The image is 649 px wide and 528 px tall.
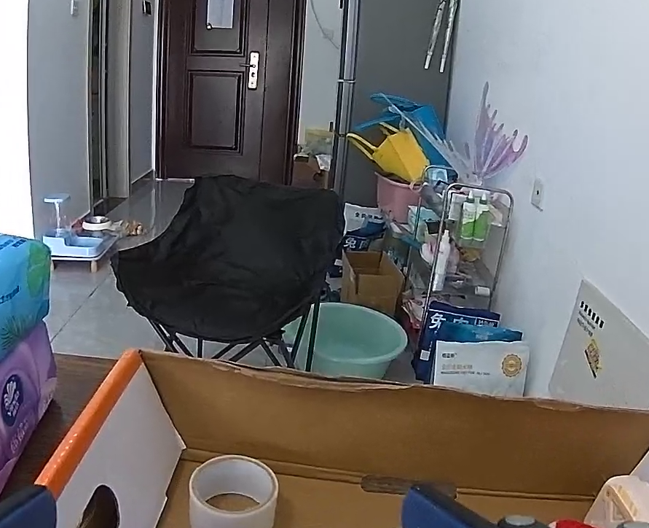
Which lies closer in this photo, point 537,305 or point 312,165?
point 537,305

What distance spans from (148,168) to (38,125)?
1952 mm

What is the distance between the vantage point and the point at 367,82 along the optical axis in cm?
263.4

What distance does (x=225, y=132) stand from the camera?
428.6 centimetres

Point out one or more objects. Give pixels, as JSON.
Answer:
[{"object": "translucent tape roll", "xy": [234, 502]}]

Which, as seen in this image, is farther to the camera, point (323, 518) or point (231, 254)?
point (231, 254)

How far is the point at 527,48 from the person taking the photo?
5.576 ft

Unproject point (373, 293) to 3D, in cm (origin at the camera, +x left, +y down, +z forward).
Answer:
(-18.1, 10.6, 201.3)

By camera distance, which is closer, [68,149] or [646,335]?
[646,335]

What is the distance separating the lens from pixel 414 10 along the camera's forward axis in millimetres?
2503

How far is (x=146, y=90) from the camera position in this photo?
3.94 m

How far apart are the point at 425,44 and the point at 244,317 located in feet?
6.33

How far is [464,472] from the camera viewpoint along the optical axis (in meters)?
0.29

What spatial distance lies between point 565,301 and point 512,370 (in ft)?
0.85

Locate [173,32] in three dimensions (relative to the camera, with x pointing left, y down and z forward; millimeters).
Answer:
(1115, -1892, 3981)

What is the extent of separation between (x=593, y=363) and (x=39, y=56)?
2487 mm

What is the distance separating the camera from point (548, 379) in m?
1.38

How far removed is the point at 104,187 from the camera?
3.39 m
